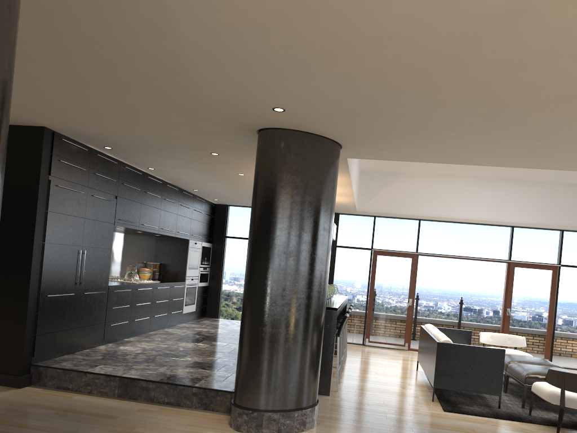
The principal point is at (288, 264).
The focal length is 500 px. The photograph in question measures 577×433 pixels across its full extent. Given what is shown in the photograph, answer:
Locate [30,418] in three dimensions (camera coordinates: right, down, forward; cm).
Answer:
(-224, 134, 432)

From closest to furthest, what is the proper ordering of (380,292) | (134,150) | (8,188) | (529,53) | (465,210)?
(529,53), (8,188), (134,150), (465,210), (380,292)

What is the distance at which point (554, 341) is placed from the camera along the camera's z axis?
9.91 meters

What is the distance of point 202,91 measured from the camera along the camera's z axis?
144 inches

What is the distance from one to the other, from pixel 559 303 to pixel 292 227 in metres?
7.73

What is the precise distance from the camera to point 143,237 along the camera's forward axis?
9155mm

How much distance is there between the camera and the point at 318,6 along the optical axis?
231cm

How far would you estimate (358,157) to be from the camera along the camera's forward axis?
526cm

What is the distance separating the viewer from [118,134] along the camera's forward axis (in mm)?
5244

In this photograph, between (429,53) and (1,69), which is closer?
(1,69)

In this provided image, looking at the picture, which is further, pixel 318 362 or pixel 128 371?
pixel 128 371

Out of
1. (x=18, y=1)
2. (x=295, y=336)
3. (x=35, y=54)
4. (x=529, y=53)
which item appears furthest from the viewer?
(x=295, y=336)

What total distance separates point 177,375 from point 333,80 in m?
3.58

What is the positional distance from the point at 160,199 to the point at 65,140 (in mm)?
2652

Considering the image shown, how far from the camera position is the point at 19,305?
5.18m

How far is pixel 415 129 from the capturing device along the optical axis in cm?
411

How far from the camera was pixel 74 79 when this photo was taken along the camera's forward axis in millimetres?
3636

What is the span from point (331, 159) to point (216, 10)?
2.38m

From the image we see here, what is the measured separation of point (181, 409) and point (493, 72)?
400cm

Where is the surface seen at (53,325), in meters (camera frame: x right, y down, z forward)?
(-2.64, 0.68, 5.60)

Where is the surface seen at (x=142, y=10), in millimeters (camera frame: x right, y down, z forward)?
(-735, -1278, 2511)

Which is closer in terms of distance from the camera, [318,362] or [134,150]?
[318,362]

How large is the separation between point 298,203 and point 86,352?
11.5 feet
